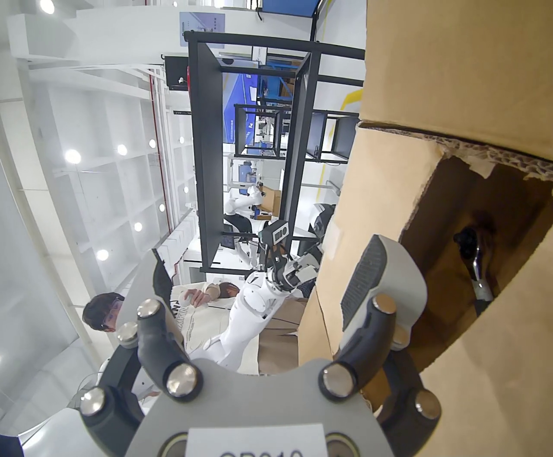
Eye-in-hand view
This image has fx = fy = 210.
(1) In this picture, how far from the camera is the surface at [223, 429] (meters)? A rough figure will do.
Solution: 0.05 meters
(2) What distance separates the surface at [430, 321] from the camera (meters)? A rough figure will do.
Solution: 0.26 meters
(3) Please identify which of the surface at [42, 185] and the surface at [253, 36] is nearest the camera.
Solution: the surface at [253, 36]
